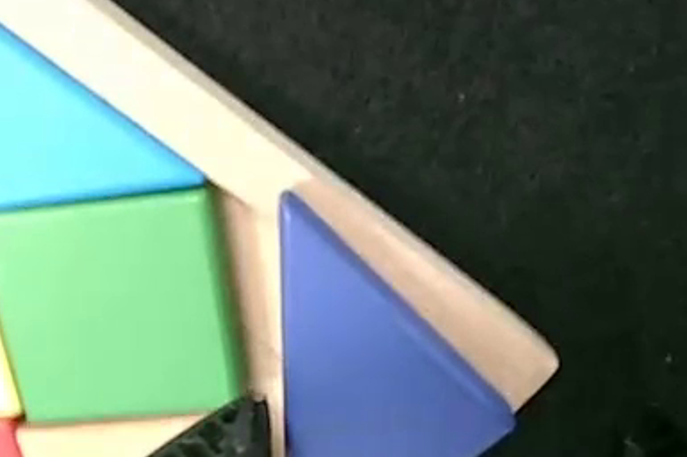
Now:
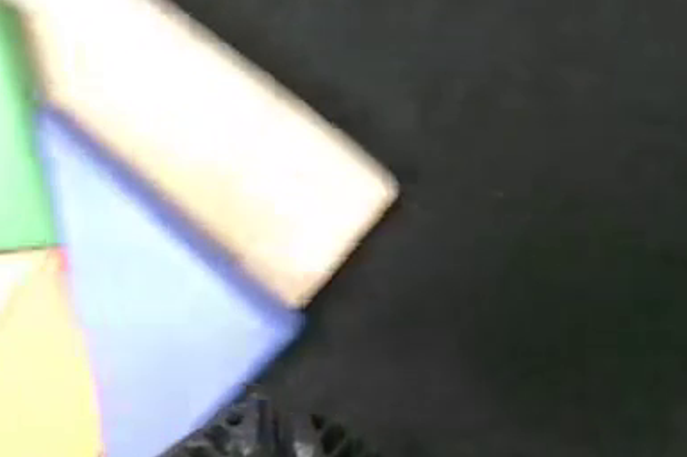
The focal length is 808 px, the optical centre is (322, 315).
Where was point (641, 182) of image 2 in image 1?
out of view
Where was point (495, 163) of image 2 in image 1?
[660, 334]
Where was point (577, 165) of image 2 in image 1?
out of view
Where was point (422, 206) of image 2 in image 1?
[588, 372]
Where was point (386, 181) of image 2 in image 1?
[556, 350]
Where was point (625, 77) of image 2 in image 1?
out of view
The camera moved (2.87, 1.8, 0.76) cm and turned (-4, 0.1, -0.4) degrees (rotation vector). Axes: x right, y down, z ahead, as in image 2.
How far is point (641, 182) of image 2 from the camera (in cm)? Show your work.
Same point in image 1: out of view, so can't triangulate
Depth by eye ≈ 12.8 cm
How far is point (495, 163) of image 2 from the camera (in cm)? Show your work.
Same point in image 1: (660, 334)
Lens distortion: small
Without the rotation = (660, 334) rotated by (4, -0.1, 0.4) degrees = (659, 280)
Shift in x = 659 − 495 = 164 px
Pixels from centre = 659 − 322 = 337 px
Depth = (focal length × move right − pixels from centre × move ahead) ÷ shift = (808 × 2.87 − 337 × 0.76) ÷ 164 = (2318.96 − 256.12) ÷ 164 = 2062.84 ÷ 164 = 12.6 cm
